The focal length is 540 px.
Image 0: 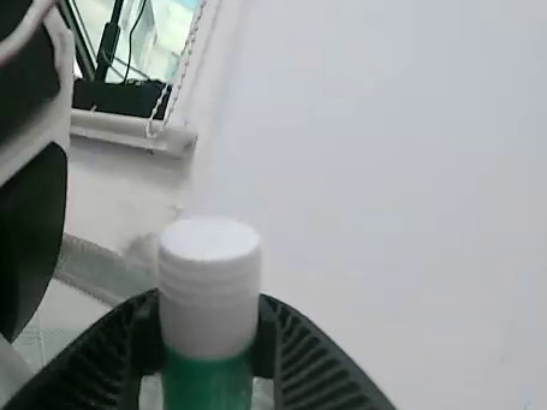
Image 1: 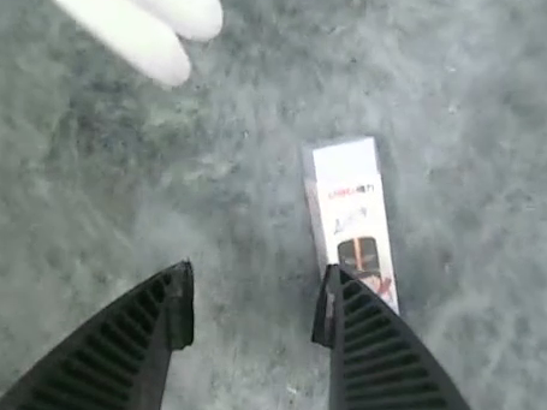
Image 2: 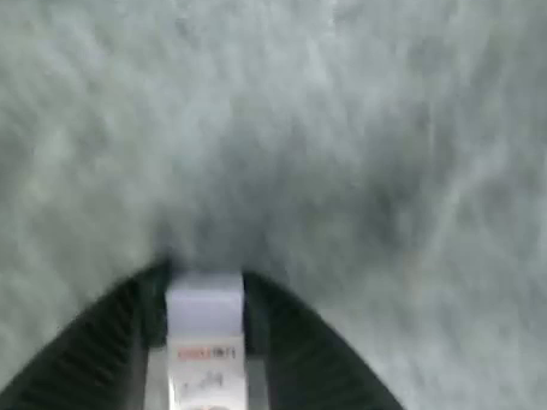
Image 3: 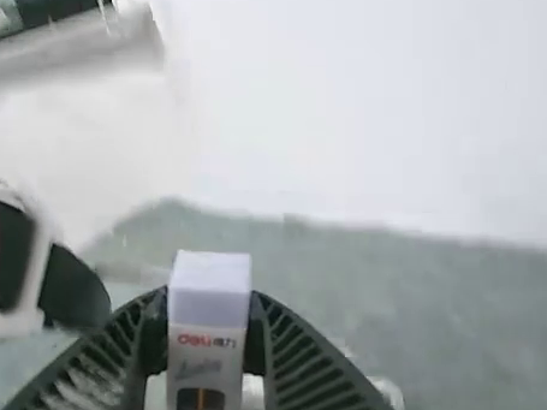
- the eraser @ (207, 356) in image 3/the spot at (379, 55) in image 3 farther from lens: spot at (379, 55) in image 3
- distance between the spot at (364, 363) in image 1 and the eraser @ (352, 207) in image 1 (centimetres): 5.3
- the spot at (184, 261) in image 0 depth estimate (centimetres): 10.7
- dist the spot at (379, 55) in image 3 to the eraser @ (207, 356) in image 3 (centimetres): 41.8
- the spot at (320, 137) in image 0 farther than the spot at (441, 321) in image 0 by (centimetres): 9.8
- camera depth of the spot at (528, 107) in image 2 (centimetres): 10.6
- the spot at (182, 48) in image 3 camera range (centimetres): 62.1
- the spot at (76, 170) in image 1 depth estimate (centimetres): 14.2
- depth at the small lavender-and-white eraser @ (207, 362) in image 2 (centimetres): 11.2
